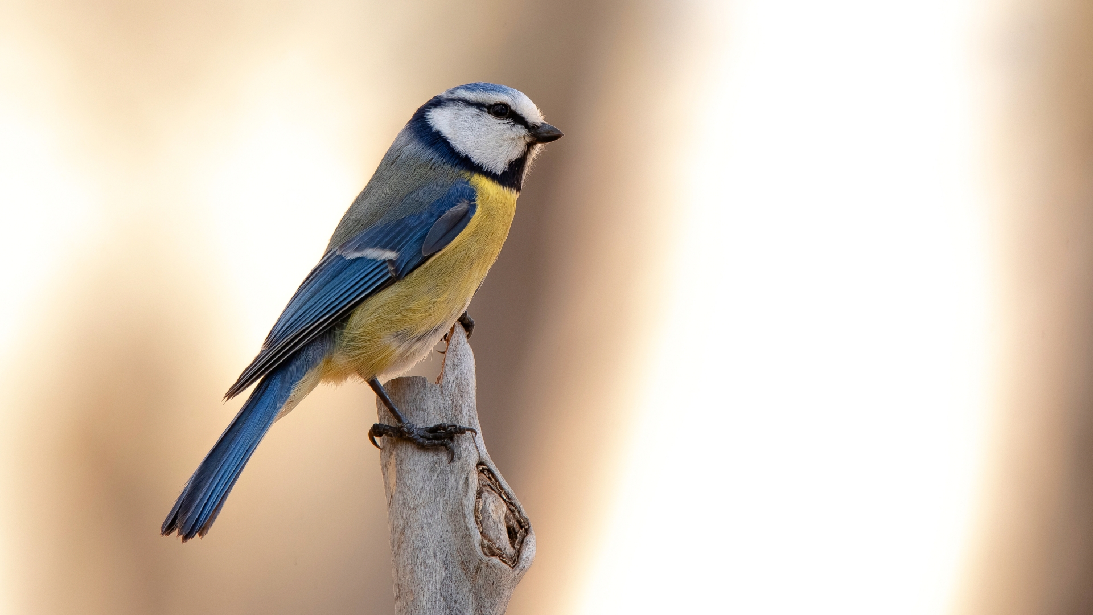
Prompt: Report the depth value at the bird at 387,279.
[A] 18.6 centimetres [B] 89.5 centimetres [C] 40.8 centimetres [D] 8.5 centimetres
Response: [A]

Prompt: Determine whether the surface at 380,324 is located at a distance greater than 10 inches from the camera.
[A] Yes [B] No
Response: [B]

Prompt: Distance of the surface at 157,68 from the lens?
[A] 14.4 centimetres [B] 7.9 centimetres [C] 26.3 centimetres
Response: [C]

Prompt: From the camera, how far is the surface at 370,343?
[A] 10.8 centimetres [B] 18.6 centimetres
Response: [B]

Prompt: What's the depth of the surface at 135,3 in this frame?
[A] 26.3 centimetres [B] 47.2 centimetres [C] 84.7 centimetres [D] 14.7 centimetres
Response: [A]

